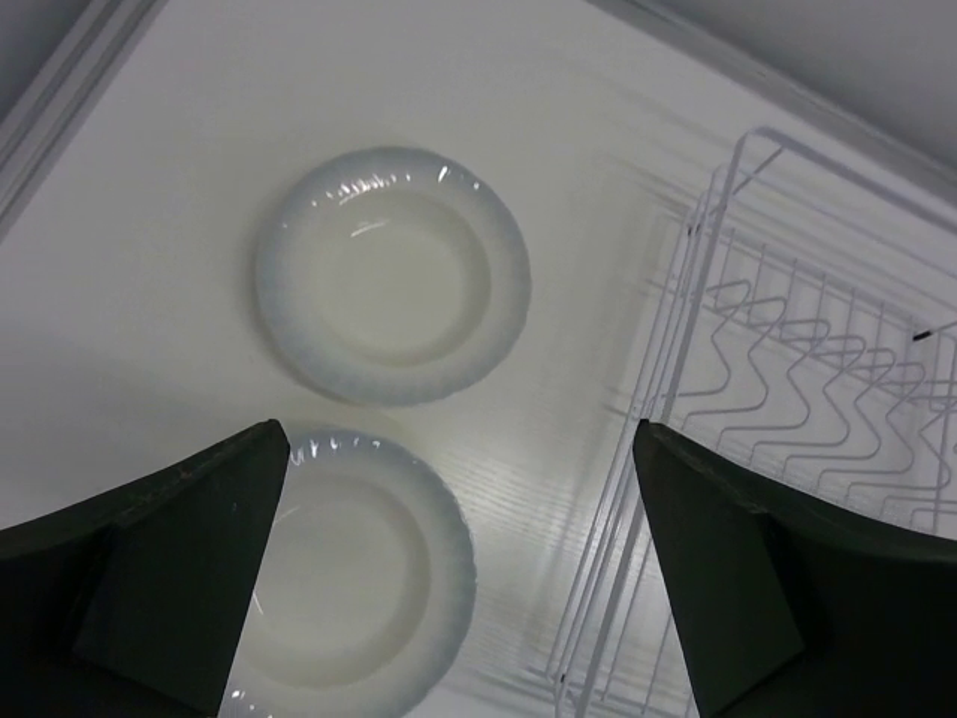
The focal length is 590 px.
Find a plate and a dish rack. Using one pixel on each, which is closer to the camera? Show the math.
Plate: at (394, 275), depth ~ 42.1 cm
Dish rack: at (799, 340), depth ~ 49.1 cm
Depths: 42.1 < 49.1
Closer: plate
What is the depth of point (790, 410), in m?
0.48
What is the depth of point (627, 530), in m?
0.43
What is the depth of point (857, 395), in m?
0.49
